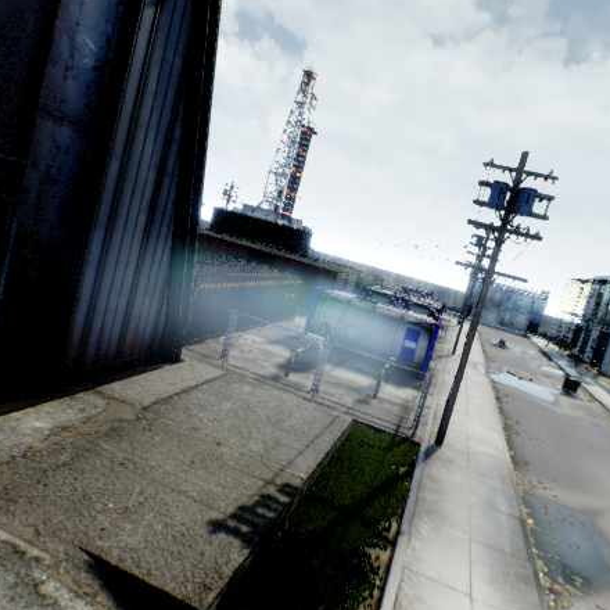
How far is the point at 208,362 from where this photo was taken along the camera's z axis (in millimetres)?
17427

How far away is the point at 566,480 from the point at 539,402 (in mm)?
10864

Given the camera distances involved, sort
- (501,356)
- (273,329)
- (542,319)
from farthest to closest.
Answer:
1. (542,319)
2. (501,356)
3. (273,329)

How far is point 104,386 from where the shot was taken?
40.1 feet

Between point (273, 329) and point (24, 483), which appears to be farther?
point (273, 329)

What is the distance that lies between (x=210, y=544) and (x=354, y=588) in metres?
2.75

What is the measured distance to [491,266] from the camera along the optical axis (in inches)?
538

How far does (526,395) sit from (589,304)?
77.6 feet

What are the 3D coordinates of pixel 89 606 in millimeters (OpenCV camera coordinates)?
(-2720, 3858, 6237)

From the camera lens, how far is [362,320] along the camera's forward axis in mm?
23293

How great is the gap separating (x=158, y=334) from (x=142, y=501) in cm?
688

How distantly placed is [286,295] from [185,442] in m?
17.4

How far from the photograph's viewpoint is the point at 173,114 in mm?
11901

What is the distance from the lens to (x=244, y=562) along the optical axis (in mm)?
7393

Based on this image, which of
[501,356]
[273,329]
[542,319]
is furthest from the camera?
[542,319]

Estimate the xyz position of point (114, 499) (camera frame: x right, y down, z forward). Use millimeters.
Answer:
(-3142, 3250, 8016)

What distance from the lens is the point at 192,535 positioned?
7.55 metres

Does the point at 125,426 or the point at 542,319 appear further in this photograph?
the point at 542,319

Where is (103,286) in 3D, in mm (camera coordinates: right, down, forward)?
(-4939, -500, 11617)

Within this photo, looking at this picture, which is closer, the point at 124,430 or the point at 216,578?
the point at 216,578

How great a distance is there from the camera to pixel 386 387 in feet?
64.7

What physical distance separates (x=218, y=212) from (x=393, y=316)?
122 feet

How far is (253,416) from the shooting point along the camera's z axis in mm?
12434
